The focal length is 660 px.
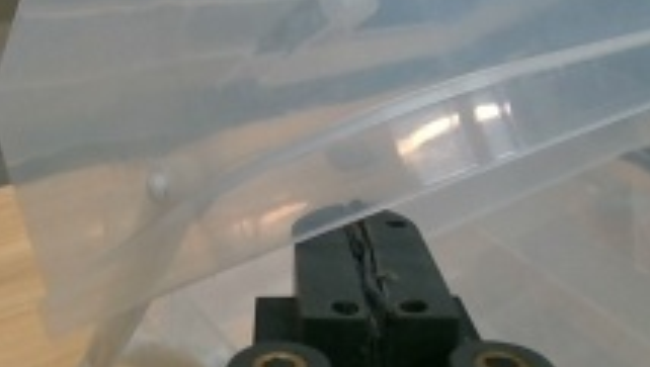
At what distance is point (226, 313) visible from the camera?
0.784ft

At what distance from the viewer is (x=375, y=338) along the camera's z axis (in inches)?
3.26

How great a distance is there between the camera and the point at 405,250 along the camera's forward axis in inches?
3.93

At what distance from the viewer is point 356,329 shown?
79 millimetres

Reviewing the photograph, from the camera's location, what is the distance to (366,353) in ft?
0.262

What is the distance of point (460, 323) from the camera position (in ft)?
0.264

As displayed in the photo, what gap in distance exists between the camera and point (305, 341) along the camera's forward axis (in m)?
0.080

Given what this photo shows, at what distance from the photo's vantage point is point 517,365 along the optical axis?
0.244 feet
